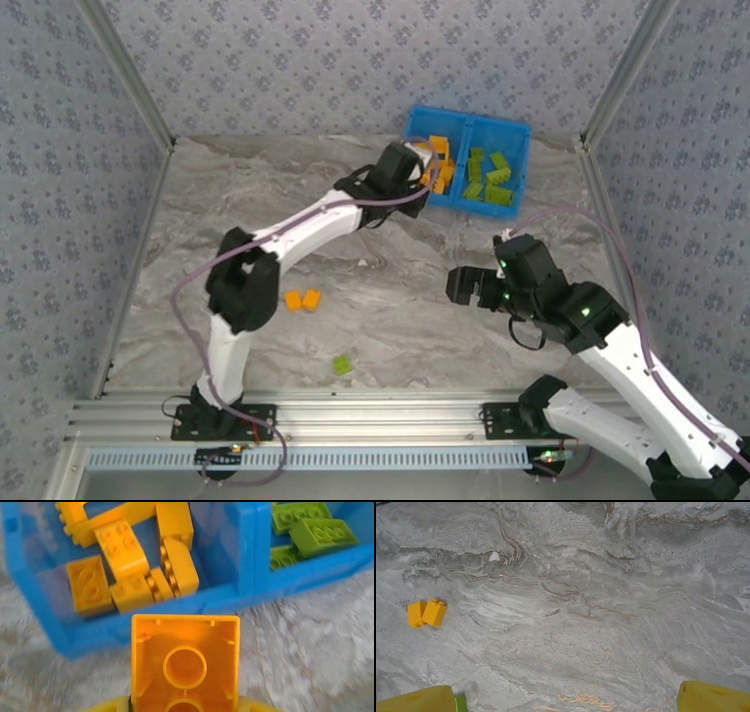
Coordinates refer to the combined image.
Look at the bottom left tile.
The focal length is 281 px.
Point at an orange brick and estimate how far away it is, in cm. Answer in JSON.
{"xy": [185, 673], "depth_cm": 8.6}
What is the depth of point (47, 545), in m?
0.21
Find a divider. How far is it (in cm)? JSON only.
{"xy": [242, 531], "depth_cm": 18.3}
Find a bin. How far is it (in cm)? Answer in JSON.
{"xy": [90, 641], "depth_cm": 19.8}
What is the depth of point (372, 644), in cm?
26.3
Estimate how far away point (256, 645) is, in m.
0.26
